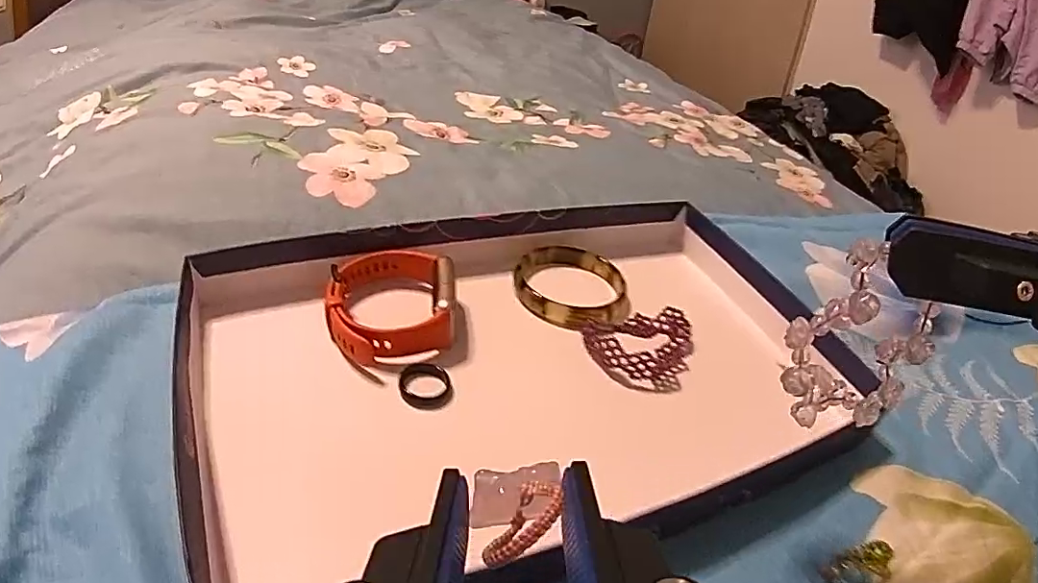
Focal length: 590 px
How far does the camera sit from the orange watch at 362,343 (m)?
The orange watch at 362,343 sits about 0.245m away.
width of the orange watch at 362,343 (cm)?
5.8cm
